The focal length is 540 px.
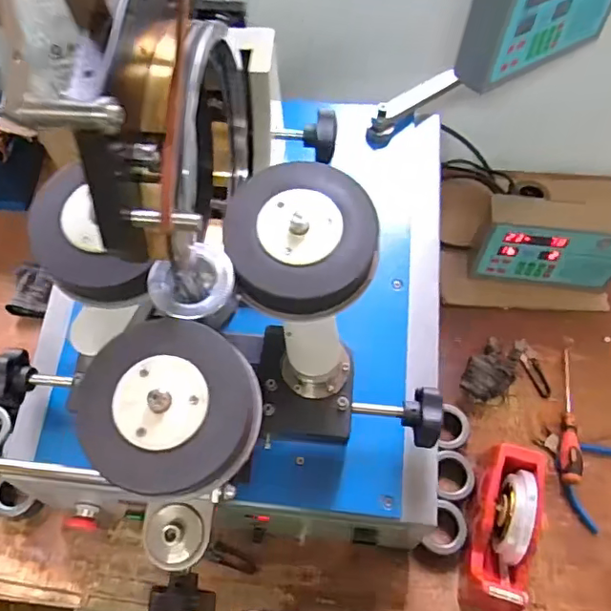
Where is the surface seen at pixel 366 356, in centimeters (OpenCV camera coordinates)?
(7.3, 6.3, 65.8)

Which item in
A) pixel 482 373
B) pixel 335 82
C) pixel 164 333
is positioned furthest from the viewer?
pixel 335 82

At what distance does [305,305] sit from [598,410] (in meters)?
0.617

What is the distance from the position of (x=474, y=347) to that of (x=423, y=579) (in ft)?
1.144

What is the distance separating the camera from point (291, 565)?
73.8cm

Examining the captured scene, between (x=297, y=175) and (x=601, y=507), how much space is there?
0.628 metres

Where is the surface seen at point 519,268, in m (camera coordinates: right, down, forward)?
(0.347, -0.059, 0.886)

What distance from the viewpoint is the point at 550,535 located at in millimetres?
750

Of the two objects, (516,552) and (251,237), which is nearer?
(251,237)

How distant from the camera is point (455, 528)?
71.7 cm

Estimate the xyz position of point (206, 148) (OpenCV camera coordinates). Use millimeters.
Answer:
(-108, -170, 586)

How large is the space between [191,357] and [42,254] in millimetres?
174

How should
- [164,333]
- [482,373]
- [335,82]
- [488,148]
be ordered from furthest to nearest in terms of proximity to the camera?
[488,148] → [335,82] → [482,373] → [164,333]

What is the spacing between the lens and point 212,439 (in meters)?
0.397

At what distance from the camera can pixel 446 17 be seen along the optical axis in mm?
822

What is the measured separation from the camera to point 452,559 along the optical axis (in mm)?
737

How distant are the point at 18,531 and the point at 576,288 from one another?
935 millimetres

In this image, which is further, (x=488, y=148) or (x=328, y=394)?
(x=488, y=148)

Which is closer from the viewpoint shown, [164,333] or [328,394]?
[164,333]

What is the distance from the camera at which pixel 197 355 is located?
1.358 ft

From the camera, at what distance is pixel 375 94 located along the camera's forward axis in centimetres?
90.9

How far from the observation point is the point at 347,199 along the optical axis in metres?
0.469

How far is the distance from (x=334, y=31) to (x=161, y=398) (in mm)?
687
